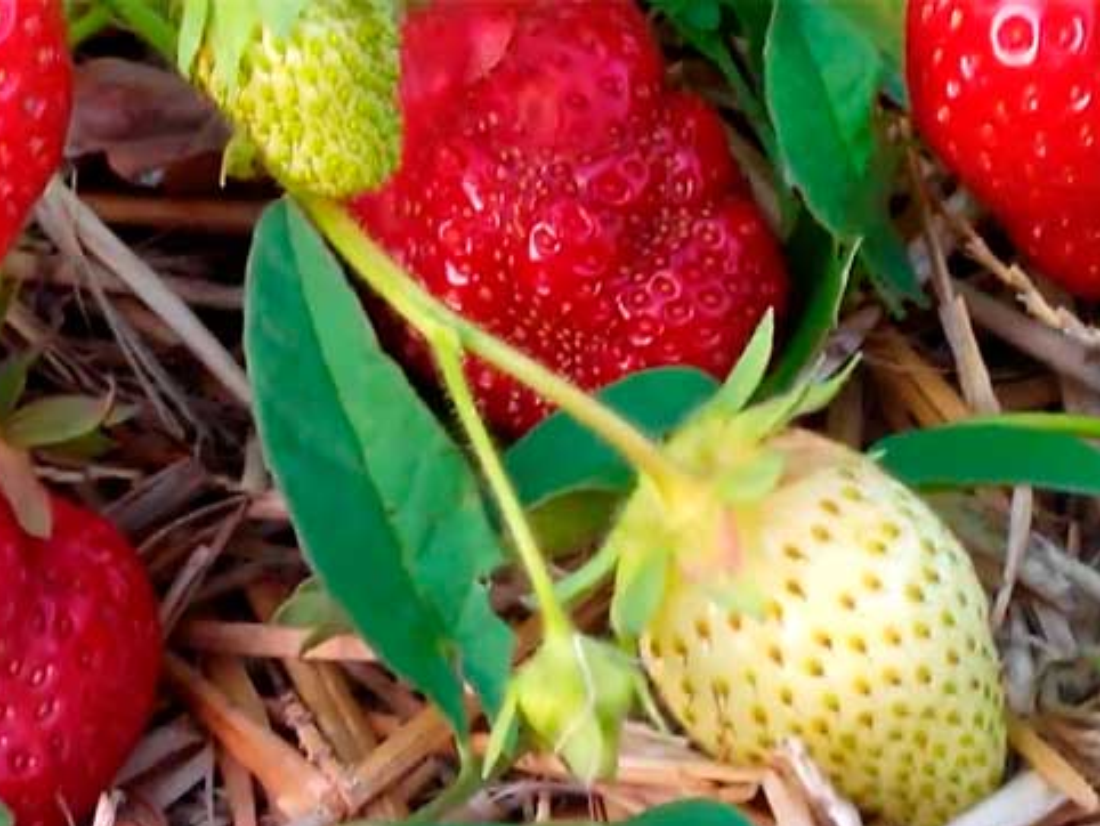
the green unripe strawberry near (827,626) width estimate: 2.6 cm.
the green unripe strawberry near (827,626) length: 3.7 cm.
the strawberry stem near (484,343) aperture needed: 0.2 cm.
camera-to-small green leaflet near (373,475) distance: 28.9 cm.
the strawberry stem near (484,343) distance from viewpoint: 29.8 cm.
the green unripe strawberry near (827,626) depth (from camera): 29.0 cm.
